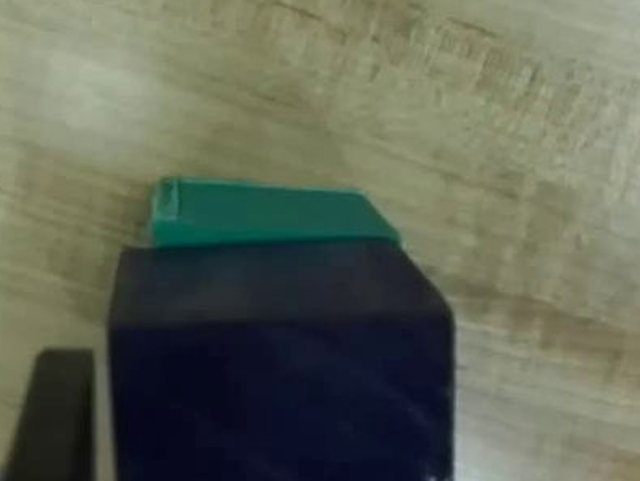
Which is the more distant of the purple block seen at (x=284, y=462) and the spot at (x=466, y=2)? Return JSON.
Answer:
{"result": "spot at (x=466, y=2)"}
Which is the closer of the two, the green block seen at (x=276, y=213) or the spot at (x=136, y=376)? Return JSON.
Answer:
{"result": "spot at (x=136, y=376)"}
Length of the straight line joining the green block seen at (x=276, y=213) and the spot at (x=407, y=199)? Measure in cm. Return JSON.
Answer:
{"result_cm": 4.1}
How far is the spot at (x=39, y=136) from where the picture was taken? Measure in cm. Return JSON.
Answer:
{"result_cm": 25.0}
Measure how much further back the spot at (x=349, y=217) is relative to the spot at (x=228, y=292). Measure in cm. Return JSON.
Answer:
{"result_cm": 5.5}
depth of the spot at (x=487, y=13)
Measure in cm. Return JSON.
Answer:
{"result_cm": 25.6}
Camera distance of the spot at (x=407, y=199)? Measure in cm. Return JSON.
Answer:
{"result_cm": 26.2}
